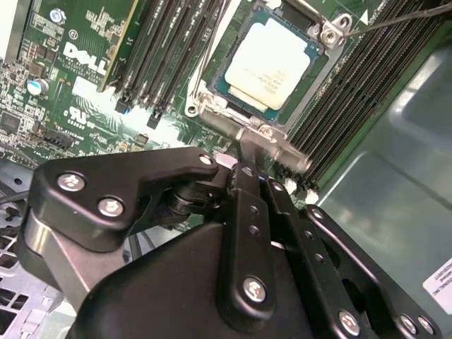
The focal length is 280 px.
So how far away from us is the surface at (430, 29) in this picture, in inches? A rough figure will do. Leave out the unit.

7

So how far away from us is the metal frame bar @ (240, 124) in this picture, in inches? A rough figure will do. Leave out the unit.

7

Can you tell how far the cpu @ (272, 63) is from the camera, in inches? A rough figure will do. Leave out the unit.

7

Looking at this photo, what's the depth of the surface at (419, 115), in inches? A rough figure will do. Leave out the unit.

7

